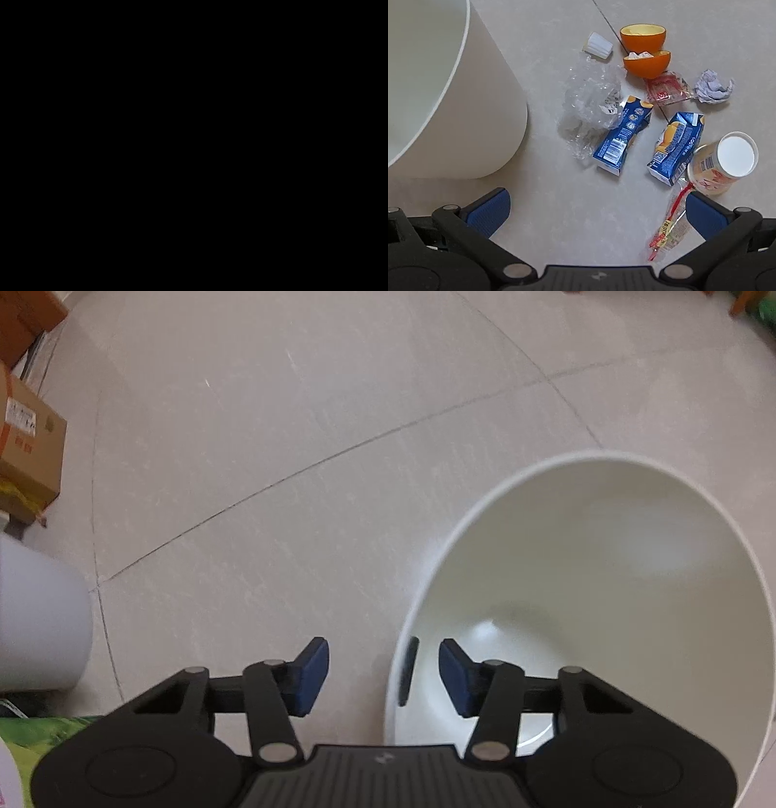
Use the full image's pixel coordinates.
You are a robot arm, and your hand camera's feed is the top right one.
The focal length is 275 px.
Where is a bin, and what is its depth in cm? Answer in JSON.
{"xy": [491, 112], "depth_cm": 28.8}
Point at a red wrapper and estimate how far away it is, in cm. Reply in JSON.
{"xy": [664, 90], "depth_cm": 42.6}
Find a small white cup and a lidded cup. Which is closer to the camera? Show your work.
Small white cup: pixel (597, 46), depth ≈ 45.8 cm
Lidded cup: pixel (725, 163), depth ≈ 29.8 cm
Depths: 29.8 < 45.8
Answer: lidded cup
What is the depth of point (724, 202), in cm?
41.7
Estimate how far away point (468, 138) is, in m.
0.263
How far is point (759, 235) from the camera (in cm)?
7.8
